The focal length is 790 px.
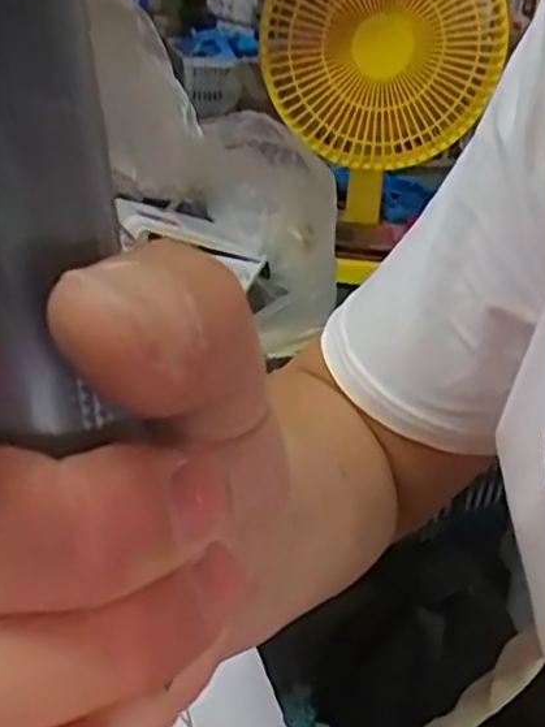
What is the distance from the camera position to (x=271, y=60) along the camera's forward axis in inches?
28.29

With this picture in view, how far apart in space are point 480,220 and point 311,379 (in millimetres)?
106

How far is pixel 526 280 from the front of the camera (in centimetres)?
27.6

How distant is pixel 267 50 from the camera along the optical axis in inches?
28.06

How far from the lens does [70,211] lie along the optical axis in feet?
0.35

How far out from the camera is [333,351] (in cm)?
34.5

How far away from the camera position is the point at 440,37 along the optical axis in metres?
0.69

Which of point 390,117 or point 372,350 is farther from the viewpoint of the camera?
point 390,117

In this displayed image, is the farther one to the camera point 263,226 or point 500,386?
point 263,226

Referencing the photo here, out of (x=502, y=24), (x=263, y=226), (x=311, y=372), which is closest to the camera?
(x=311, y=372)

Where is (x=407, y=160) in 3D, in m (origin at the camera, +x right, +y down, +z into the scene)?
(0.130, -0.195, 0.754)

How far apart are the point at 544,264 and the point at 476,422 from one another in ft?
0.25

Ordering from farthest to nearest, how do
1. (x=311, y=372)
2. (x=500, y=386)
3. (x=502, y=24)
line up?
(x=502, y=24) > (x=311, y=372) > (x=500, y=386)

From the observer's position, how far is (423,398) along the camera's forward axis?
0.32m

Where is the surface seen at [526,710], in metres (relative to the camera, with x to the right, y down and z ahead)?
(0.118, 0.162, 0.363)

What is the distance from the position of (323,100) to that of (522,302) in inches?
19.10

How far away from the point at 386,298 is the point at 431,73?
0.45 m

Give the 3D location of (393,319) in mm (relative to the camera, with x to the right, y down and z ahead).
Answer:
(49, -18, 319)

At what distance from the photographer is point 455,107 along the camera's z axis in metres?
0.72

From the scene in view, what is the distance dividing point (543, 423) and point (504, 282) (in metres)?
0.05

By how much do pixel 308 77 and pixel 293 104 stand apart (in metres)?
0.03

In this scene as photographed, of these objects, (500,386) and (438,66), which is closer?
(500,386)

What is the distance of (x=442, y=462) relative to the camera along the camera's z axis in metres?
0.35
